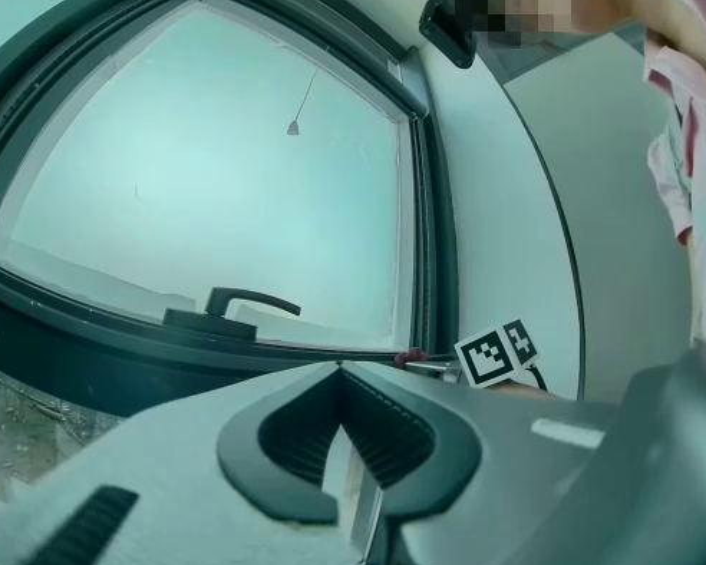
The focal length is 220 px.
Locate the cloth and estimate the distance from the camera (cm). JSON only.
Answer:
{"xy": [413, 359], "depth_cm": 36.9}

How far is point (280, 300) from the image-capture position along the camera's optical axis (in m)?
0.294

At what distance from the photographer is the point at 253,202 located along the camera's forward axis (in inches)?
12.64

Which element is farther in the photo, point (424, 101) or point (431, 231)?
point (424, 101)

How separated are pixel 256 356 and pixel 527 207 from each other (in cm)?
61.8

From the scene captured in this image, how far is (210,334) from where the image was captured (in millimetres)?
229

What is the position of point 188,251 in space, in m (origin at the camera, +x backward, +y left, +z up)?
(-0.254, 0.230, 0.039)

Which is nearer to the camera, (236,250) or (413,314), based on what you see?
(236,250)

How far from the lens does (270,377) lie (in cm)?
9.0

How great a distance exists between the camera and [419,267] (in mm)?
507

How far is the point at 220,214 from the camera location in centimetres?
28.5

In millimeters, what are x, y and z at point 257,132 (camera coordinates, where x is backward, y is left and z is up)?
(-330, 178, 283)

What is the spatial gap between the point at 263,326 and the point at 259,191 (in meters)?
0.226

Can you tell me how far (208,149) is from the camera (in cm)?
27.2

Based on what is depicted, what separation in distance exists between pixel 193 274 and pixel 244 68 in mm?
469

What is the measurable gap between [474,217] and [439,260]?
0.153m

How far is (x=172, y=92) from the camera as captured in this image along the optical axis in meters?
0.221

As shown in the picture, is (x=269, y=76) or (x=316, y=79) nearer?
(x=269, y=76)
